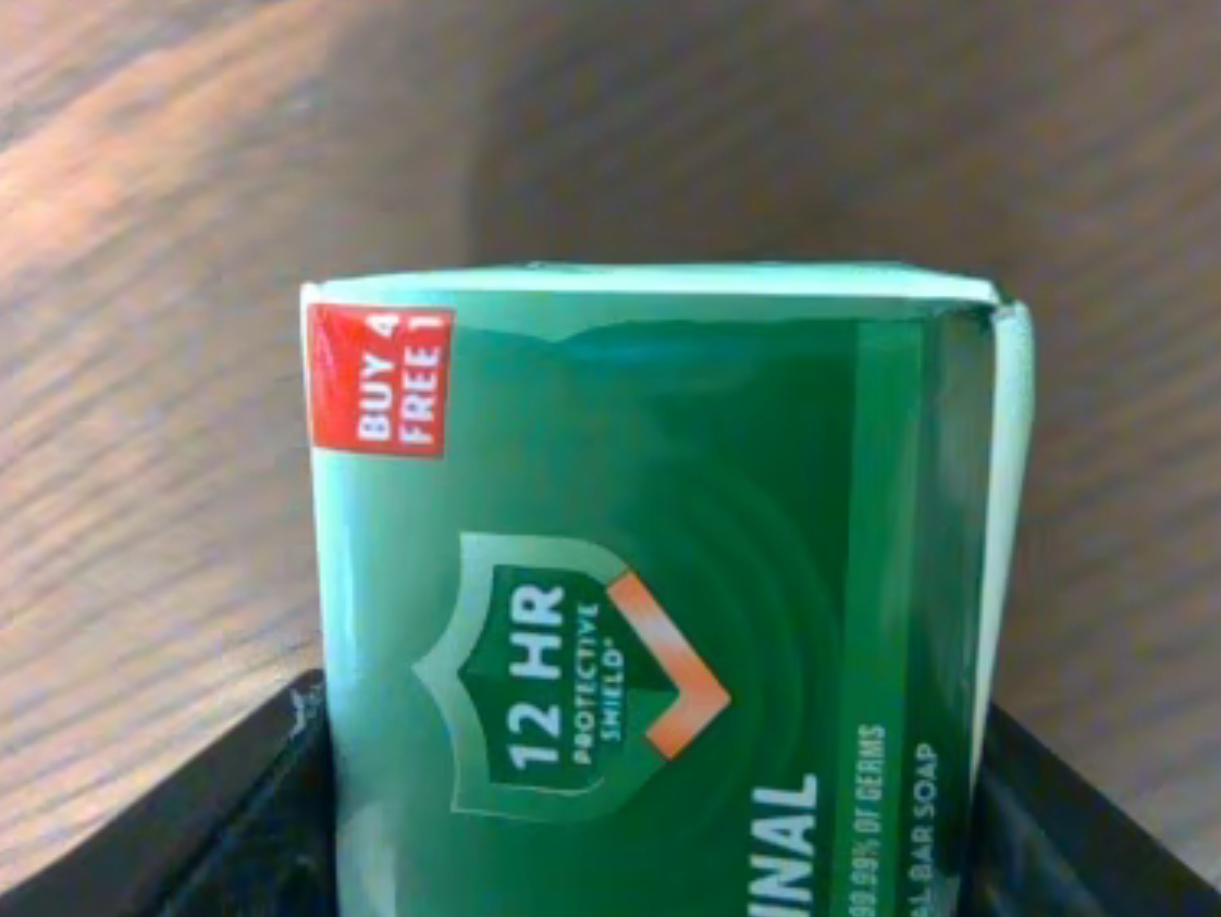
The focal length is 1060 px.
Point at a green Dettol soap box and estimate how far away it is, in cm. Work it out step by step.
Position in the image: (674, 465)
Opposite edges: (324, 616), (997, 616)
Apparent size = 997 - 324 = 673 px
Physical size ≈ 4.8 cm
Distance from the camera = focal length × physical size / apparent size = 1060 × 4.8 / 673 = 7.6 cm
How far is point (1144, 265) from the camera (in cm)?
10.2
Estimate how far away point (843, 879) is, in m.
0.071
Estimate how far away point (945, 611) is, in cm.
7.0
